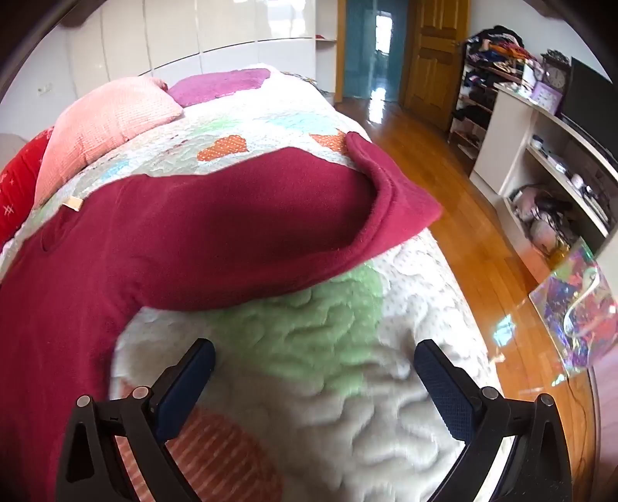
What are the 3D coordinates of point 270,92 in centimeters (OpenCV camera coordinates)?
(-7.0, -32.1, 32.9)

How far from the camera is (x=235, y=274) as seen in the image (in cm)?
12.0

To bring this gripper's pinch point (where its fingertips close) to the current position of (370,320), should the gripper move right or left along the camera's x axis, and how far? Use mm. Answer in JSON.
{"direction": "right", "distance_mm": 30}

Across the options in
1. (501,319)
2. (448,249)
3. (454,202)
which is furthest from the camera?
(454,202)

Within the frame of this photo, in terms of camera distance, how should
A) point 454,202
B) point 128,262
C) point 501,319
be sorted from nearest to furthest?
point 128,262, point 501,319, point 454,202

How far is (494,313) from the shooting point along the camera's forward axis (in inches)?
30.78

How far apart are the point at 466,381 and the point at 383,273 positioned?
0.250 ft

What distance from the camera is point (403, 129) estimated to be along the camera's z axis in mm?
1671

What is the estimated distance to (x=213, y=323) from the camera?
11.6cm

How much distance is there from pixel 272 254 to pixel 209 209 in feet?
0.17

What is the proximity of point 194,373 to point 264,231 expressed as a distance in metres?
0.08

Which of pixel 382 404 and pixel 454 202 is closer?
pixel 382 404

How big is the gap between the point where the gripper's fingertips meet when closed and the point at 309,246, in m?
0.05

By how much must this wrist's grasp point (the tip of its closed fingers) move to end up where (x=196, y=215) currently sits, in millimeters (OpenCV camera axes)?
(-72, -72, 4)

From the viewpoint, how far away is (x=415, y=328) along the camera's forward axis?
4.51 inches

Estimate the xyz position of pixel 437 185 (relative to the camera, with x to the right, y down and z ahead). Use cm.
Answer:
(75.9, -52.8, 122.2)

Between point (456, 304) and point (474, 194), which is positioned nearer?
point (456, 304)

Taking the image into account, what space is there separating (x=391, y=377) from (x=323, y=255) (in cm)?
6.9

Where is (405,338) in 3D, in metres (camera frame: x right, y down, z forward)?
(0.048, 0.033, 0.112)

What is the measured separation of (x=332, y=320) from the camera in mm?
116

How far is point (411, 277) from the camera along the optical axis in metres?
0.13

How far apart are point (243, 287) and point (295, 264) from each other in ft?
0.09

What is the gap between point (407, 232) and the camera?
13.3 centimetres

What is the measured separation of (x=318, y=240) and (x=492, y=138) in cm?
144.6

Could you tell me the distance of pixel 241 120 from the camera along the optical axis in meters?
0.25

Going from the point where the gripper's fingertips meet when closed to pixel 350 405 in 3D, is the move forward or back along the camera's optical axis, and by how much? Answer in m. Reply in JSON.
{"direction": "back", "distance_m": 0.034}

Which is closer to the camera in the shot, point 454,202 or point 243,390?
point 243,390
